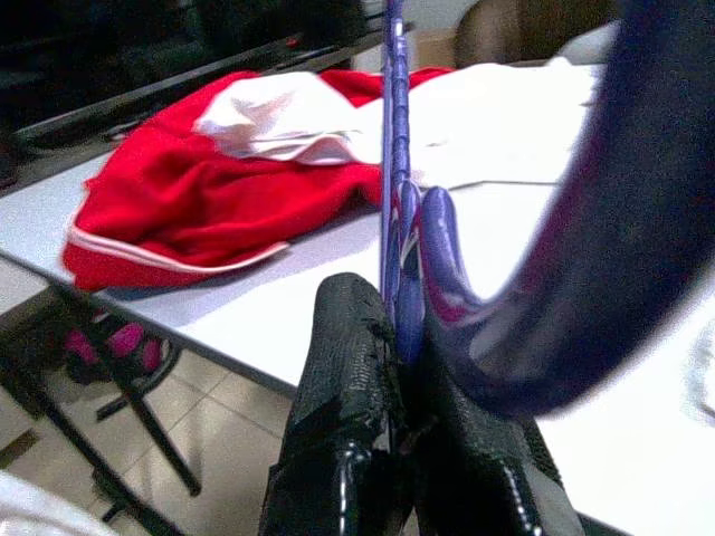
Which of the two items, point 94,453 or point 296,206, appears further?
point 94,453

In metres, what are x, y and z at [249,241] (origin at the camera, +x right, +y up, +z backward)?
(-0.087, 0.020, -0.365)

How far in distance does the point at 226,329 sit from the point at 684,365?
0.28 m

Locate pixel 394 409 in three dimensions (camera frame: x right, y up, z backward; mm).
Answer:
(5, -20, -63)

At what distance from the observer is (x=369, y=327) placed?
7.3 centimetres

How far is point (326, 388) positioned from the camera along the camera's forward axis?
63mm

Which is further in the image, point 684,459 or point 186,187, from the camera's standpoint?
point 186,187

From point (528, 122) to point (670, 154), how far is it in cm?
53.0

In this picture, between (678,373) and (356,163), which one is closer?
(678,373)

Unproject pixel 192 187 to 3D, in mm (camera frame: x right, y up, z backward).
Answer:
(-129, 62, -352)

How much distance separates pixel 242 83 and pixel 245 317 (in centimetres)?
20.6

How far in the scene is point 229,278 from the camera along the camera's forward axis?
1.228 ft

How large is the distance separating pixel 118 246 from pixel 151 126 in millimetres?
178

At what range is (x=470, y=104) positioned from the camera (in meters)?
0.57

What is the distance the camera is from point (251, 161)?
1.334ft

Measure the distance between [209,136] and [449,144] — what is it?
23.7 centimetres

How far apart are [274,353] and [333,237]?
135 mm

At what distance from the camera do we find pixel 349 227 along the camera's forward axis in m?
0.41

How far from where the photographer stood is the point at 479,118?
0.53 meters

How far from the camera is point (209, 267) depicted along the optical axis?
0.35m

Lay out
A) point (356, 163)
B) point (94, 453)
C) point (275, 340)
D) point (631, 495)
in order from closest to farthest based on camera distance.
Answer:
1. point (631, 495)
2. point (275, 340)
3. point (356, 163)
4. point (94, 453)

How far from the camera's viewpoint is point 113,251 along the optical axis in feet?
1.05

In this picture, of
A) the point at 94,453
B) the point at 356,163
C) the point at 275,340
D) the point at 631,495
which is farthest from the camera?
the point at 94,453
